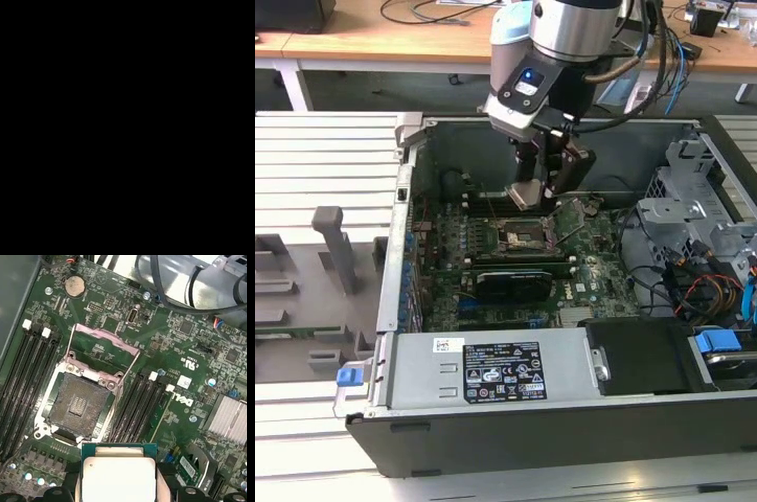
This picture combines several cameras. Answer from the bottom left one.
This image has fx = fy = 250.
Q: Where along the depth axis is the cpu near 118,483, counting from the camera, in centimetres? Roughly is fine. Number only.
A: 14
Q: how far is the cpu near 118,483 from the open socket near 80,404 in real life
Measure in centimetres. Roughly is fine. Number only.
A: 14
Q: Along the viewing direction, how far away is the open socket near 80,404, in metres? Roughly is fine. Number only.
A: 0.27
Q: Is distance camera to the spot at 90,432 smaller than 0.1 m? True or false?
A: False.
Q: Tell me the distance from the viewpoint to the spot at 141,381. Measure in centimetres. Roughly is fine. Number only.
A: 27
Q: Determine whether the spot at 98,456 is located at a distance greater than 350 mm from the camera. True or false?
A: False.
